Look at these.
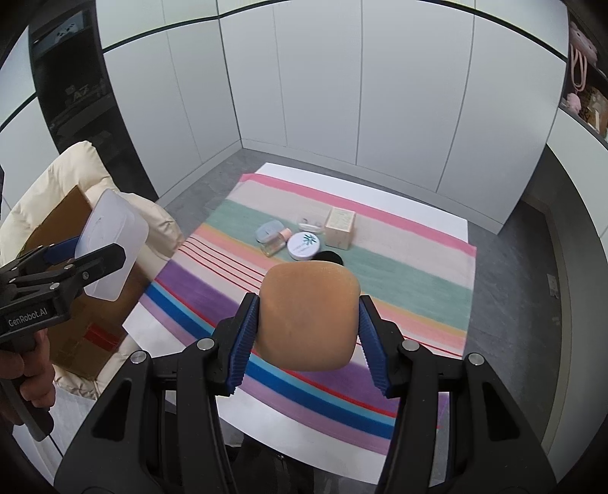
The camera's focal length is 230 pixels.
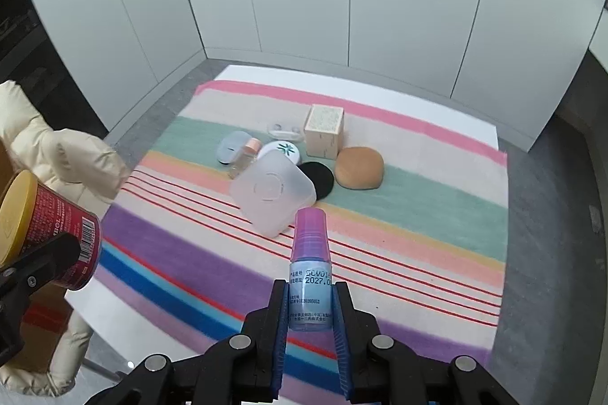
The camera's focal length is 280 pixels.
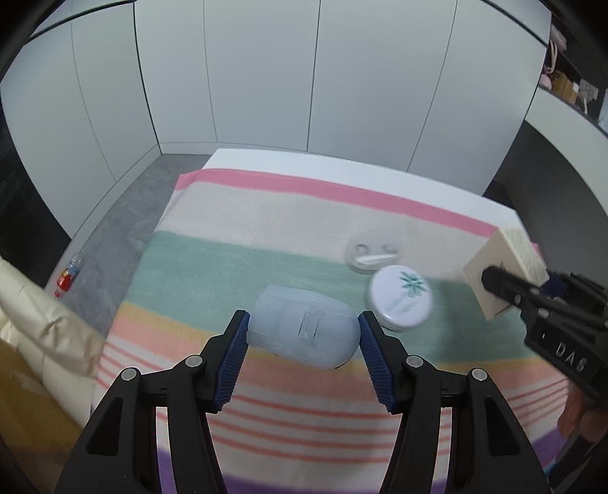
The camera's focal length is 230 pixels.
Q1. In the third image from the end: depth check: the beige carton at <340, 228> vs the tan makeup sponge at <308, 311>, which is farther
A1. That would be the beige carton.

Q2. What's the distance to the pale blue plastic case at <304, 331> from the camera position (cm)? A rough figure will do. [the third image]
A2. 11 cm from the camera.

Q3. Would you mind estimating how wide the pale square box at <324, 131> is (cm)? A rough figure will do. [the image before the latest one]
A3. 5 cm

